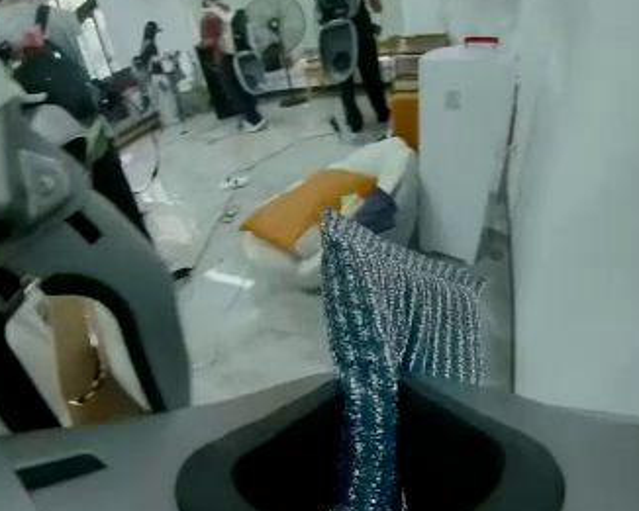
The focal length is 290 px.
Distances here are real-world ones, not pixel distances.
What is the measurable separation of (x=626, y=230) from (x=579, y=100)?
0.35m

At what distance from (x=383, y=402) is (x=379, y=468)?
26 millimetres

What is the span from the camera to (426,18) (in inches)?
98.95

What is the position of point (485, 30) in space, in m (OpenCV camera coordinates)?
(0.446, -0.645, 0.616)

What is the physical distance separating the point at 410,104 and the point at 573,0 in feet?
3.37

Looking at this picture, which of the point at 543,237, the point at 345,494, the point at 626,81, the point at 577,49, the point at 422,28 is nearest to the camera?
the point at 345,494

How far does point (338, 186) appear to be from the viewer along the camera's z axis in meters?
1.24

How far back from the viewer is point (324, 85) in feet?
11.48

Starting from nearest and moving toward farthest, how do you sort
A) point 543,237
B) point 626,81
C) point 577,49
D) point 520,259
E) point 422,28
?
point 626,81, point 577,49, point 543,237, point 520,259, point 422,28

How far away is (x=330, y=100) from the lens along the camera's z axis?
327.7 centimetres

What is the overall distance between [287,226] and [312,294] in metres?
0.38

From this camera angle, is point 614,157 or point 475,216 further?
point 475,216

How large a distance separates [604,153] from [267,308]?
4.432 feet

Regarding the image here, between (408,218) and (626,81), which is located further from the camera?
(408,218)

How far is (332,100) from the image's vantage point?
326.8 cm

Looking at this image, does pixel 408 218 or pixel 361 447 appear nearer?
pixel 361 447

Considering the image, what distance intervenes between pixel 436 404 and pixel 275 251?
1179 mm

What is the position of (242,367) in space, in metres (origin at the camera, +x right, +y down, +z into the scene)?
(-0.334, 0.469, 1.238)

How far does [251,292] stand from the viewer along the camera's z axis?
58.69 inches

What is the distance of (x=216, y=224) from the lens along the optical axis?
1.96 meters

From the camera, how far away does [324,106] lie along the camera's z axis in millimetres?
3125

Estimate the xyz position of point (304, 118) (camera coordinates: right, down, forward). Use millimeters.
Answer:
(-190, -1447, 2981)

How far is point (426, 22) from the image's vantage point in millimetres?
2547
